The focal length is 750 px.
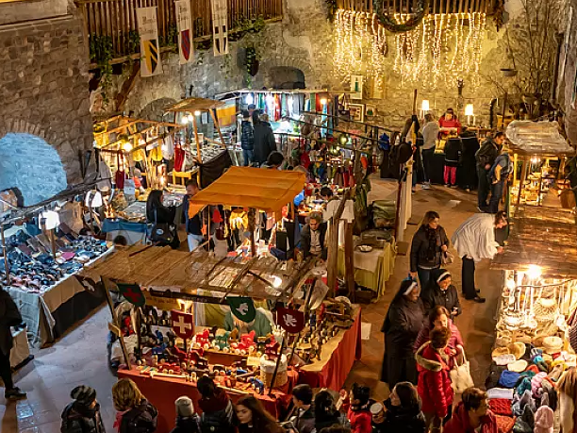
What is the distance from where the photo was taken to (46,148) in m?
11.7

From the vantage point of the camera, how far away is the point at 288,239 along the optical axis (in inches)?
407

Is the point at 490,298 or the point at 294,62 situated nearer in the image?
the point at 490,298

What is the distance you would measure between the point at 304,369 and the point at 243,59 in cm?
1228

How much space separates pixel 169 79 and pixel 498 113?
8.14 meters

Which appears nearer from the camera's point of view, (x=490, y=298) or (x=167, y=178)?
(x=490, y=298)

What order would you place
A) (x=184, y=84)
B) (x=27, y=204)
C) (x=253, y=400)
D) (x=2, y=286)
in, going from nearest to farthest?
(x=253, y=400) < (x=2, y=286) < (x=27, y=204) < (x=184, y=84)

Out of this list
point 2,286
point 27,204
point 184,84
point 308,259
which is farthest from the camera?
point 184,84

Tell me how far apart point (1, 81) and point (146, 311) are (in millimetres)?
4486

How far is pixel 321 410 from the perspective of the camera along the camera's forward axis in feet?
18.6

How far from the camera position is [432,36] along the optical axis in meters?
18.0

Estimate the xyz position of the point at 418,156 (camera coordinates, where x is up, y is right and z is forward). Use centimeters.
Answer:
(123, 267, 1556)

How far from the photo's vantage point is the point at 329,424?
219 inches

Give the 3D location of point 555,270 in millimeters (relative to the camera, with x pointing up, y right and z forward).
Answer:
(-495, 2449, 6859)

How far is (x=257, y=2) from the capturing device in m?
17.8

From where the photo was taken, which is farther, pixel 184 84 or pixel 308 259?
pixel 184 84

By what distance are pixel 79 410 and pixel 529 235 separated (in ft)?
15.2

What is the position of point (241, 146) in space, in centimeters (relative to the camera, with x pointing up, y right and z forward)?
(134, -90, 1463)

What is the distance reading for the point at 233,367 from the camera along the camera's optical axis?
7.58m

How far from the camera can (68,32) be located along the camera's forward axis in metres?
11.5

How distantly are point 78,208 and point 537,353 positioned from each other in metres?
6.98

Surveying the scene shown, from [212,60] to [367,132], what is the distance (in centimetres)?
418

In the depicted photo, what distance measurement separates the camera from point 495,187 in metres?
12.5
